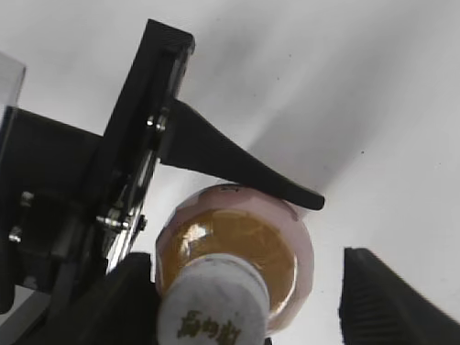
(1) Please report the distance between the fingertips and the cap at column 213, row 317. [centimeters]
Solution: 1.3 cm
